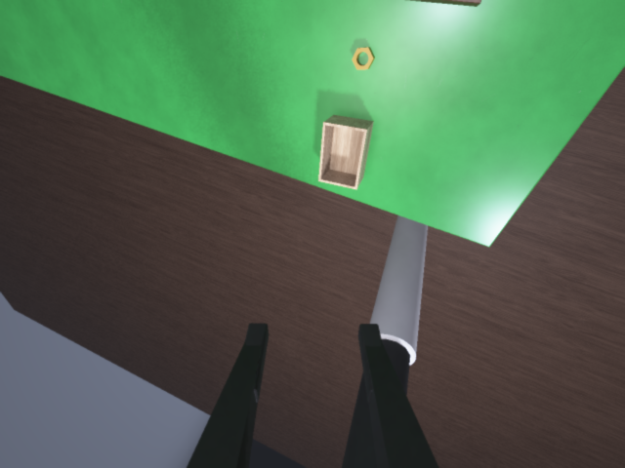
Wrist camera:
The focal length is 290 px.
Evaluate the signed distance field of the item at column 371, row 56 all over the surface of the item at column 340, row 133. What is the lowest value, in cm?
5.1
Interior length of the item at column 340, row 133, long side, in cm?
6.6
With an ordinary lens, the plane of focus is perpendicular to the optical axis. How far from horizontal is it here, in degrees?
40
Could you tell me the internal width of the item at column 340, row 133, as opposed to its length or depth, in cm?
4.4
